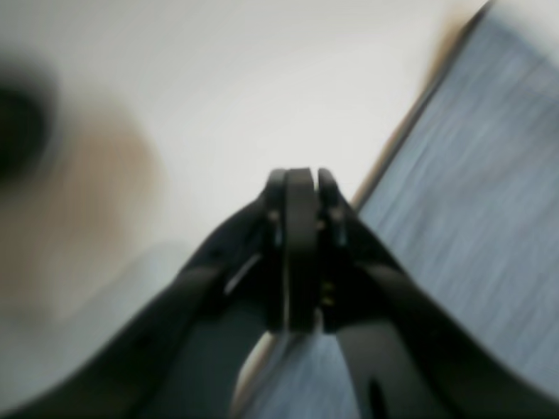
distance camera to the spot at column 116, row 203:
23 cm
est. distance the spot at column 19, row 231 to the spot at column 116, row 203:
6 cm
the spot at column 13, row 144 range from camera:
24 cm
